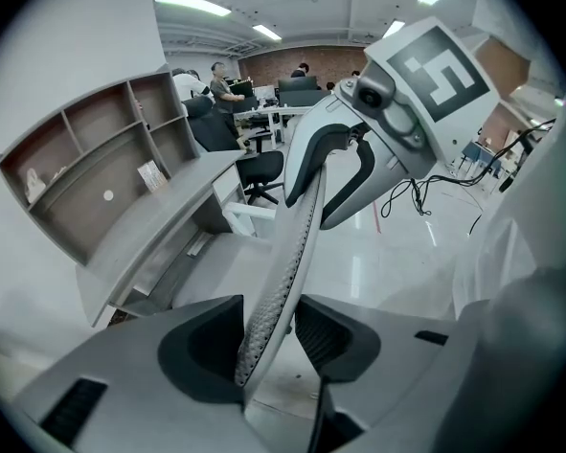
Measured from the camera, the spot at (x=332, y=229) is 1249 millimetres away.
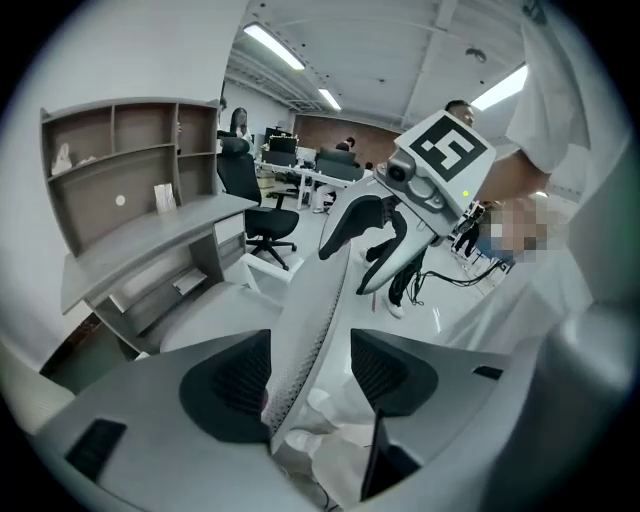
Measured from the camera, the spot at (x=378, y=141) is 4492 millimetres away.
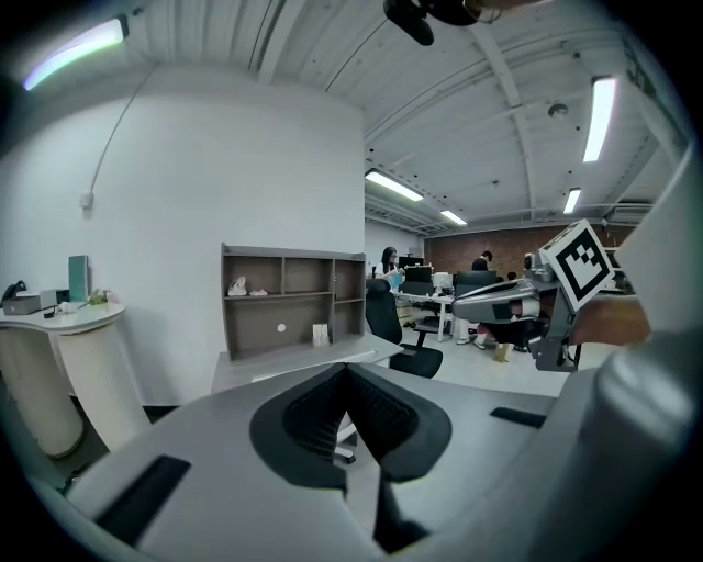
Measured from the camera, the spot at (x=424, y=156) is 2110 millimetres away.
